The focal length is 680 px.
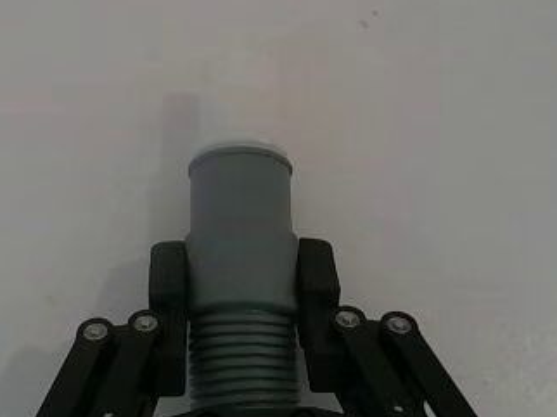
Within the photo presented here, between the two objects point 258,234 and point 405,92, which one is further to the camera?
point 405,92

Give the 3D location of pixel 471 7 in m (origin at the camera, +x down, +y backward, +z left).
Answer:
(-0.066, -0.228, -0.063)

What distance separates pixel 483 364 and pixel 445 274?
25 mm

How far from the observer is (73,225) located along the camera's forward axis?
0.601 ft

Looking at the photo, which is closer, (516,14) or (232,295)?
(232,295)

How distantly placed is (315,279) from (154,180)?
0.191 feet

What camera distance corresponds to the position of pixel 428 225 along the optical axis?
19.2 cm

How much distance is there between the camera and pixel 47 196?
185mm

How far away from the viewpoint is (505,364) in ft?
0.59

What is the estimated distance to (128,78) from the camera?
0.20 meters

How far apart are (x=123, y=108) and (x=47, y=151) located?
0.03m

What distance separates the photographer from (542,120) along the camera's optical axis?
0.703ft

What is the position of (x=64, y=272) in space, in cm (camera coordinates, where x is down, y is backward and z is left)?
(1.7, -17.8, 5.7)

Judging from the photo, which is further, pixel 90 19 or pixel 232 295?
pixel 90 19

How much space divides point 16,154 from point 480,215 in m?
0.13

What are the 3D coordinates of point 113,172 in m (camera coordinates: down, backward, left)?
(-0.010, -0.191, 0.047)

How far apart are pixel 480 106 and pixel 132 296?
0.388 feet

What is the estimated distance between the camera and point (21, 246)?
0.18 m

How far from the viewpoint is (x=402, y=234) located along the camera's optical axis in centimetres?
19.0

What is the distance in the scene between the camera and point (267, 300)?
158 millimetres

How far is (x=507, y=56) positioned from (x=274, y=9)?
0.08 meters
